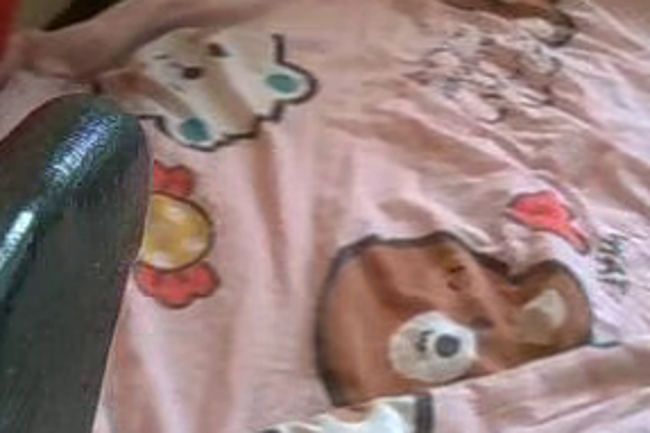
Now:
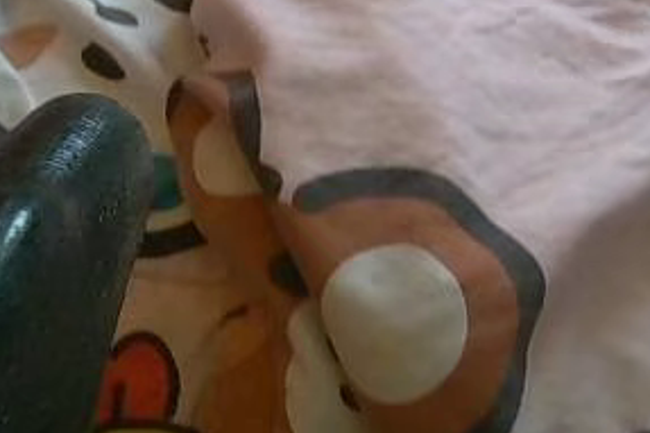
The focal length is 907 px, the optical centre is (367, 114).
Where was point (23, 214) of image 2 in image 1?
on the gripper
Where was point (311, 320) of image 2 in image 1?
out of view
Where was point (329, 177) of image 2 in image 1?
out of view
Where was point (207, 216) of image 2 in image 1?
out of view
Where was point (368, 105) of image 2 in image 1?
out of view
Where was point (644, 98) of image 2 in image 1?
out of view
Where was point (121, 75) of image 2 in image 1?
out of view
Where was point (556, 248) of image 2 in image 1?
out of view
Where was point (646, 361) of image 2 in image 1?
out of view
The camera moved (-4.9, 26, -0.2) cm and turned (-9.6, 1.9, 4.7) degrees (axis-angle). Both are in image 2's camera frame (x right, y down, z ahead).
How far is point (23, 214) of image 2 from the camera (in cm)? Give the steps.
Same point in image 1: it moves with the camera, so can't triangulate
Estimated depth ≈ 7.4 cm
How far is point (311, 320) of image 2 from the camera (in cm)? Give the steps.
Same point in image 1: out of view, so can't triangulate
Estimated depth ≈ 25.1 cm
